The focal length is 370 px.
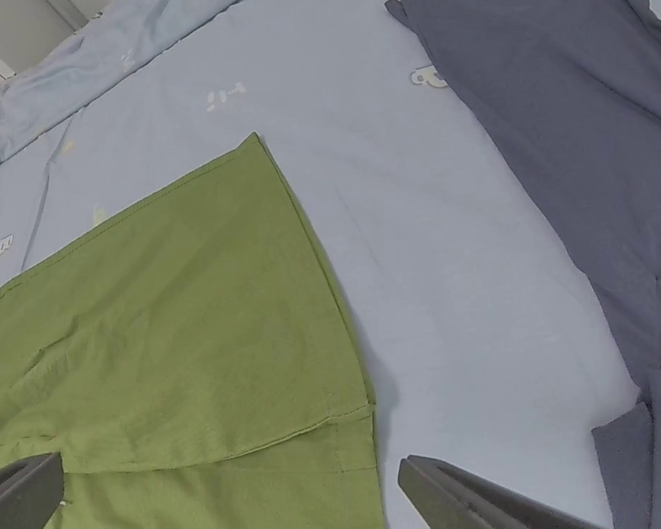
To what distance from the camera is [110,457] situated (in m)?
0.197

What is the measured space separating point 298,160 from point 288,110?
2.75 inches

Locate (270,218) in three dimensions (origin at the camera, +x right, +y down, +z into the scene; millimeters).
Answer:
(-45, -35, 282)

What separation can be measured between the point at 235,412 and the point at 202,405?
0.023m

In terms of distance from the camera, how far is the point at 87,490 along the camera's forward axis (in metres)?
0.203

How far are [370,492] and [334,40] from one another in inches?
16.15

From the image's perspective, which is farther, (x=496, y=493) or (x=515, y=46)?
(x=515, y=46)

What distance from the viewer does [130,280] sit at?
0.938 feet

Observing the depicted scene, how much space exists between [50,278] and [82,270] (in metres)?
0.056

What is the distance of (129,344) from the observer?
25.3 centimetres

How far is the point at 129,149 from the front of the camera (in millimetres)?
397

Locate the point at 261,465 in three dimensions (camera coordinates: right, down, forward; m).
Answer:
(-0.035, 0.116, 0.193)

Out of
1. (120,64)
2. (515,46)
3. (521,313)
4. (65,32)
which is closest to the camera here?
(521,313)

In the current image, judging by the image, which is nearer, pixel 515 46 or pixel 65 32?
pixel 515 46

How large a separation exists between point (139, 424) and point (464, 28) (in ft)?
1.385

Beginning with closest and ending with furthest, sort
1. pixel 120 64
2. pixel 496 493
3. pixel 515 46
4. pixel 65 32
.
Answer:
pixel 496 493
pixel 515 46
pixel 120 64
pixel 65 32

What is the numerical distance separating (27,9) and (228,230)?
154.3 centimetres

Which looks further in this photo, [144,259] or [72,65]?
[72,65]

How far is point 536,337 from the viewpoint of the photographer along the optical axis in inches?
7.84

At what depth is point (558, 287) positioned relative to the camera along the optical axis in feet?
0.684

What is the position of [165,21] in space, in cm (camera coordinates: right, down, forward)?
(-24.3, -40.5, 49.7)

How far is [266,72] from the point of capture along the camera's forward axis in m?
0.382

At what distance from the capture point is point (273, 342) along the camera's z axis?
0.228 m
